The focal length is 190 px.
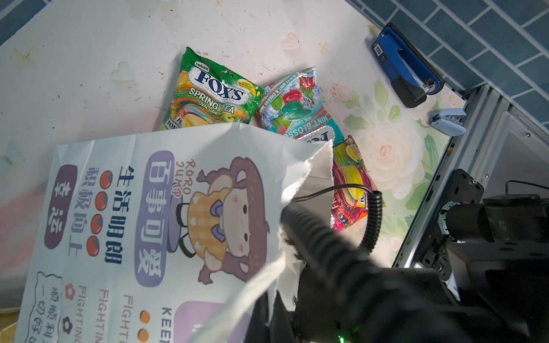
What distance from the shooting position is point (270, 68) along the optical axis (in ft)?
1.168

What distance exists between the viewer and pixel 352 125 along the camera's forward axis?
1.230 ft

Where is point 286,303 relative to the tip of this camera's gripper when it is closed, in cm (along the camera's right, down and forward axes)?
(1.6, 3.8, 6.3)

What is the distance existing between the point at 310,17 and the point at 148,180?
1.421 feet

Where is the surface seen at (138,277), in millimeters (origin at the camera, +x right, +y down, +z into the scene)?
(-90, 59, 134)

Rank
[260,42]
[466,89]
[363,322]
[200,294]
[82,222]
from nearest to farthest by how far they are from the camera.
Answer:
[363,322] < [200,294] < [82,222] < [260,42] < [466,89]

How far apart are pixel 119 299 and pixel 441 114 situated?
551mm

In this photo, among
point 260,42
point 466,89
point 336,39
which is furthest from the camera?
point 466,89

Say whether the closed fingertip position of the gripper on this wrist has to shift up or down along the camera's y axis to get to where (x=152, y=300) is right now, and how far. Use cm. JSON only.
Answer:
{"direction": "down", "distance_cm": 2.0}

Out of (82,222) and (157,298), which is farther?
(82,222)

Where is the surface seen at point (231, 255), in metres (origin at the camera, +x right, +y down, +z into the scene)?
(-0.022, 0.039, 0.117)

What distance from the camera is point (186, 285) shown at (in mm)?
124

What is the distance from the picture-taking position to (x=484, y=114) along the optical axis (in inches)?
16.29

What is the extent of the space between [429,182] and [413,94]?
16.5 cm

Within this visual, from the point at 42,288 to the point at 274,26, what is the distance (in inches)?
18.13

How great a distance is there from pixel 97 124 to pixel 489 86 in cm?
76.4

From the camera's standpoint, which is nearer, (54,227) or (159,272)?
(159,272)

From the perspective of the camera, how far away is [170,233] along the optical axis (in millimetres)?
134

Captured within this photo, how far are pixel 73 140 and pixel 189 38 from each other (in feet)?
0.774

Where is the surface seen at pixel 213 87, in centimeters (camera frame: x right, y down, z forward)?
(-8.4, -14.1, 29.3)

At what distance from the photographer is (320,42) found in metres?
0.384

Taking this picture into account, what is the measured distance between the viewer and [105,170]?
0.156 m

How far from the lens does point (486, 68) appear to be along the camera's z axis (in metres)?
0.408

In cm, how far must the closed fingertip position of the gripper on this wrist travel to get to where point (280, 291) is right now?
6.9

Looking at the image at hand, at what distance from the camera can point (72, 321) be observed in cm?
13.7

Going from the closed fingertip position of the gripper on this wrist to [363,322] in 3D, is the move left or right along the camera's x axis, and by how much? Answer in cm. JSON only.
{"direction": "right", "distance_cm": 2.4}

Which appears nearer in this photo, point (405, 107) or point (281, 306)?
point (281, 306)
